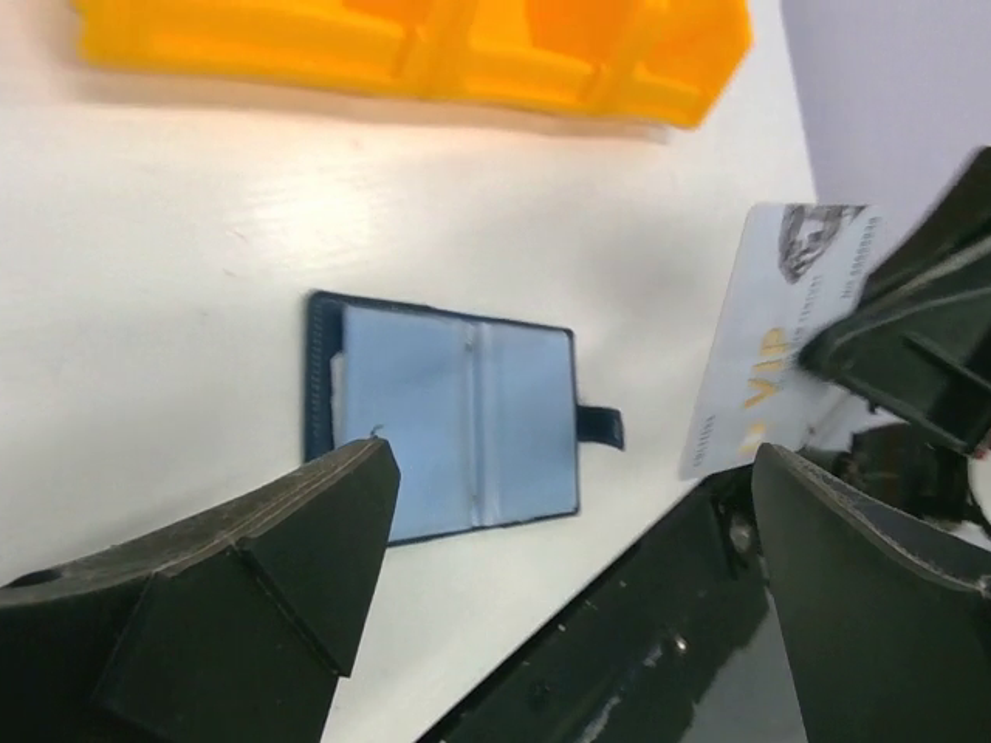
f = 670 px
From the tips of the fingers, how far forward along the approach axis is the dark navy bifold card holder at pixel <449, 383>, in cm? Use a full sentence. The remaining forward travel before the fingers are even with the dark navy bifold card holder at pixel <449, 383> is 10.8 centimetres.
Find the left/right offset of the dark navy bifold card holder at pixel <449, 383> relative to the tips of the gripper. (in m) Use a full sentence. The side offset from the fingertips to the dark navy bifold card holder at pixel <449, 383> works out to 0.061 metres left.
